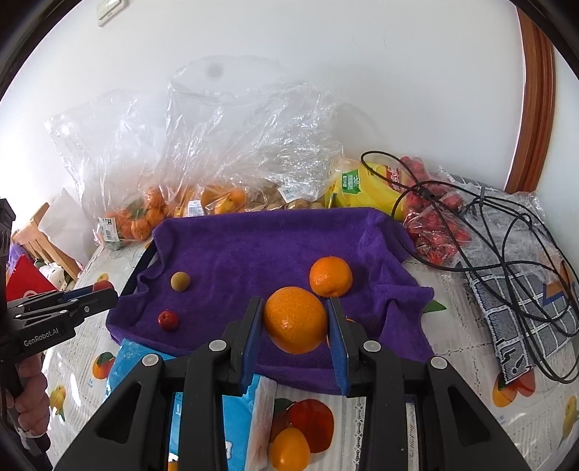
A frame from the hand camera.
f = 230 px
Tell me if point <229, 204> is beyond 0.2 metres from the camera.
Yep
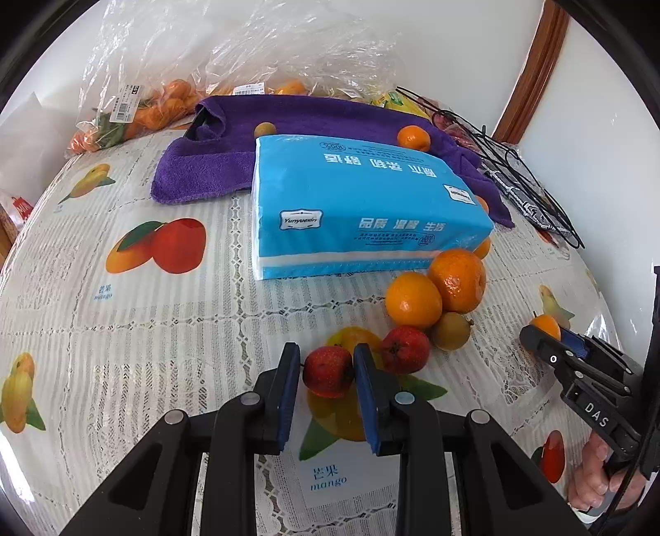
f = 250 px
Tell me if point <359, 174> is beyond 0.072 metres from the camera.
Yep
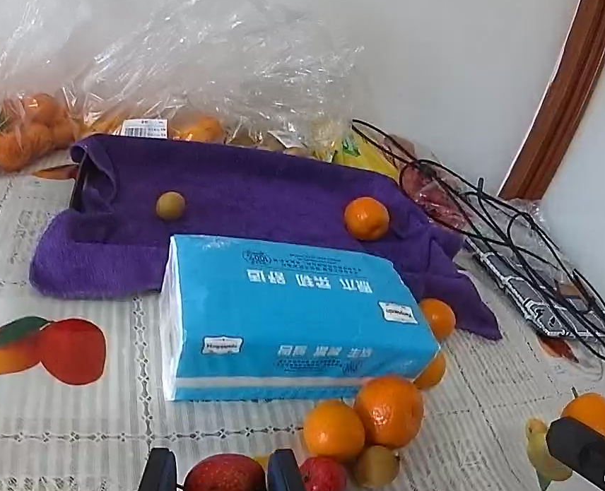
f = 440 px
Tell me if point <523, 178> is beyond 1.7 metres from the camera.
Nope
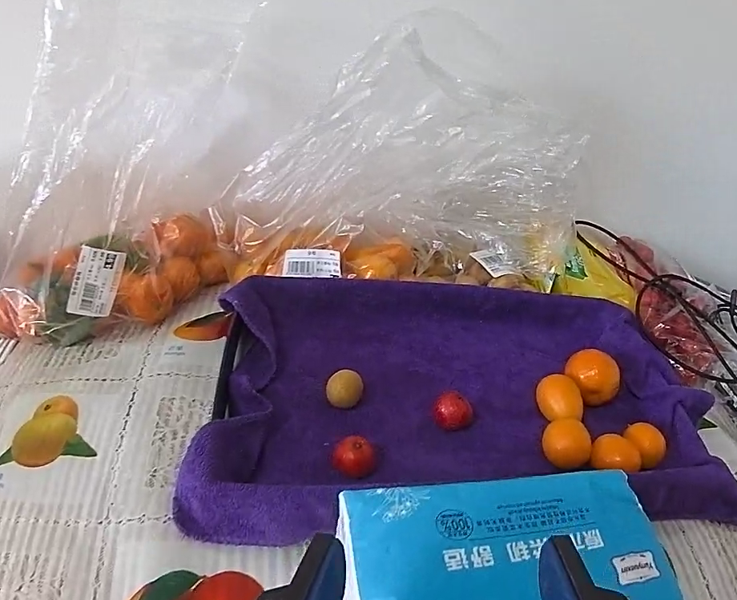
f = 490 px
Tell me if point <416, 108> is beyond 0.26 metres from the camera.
Yep
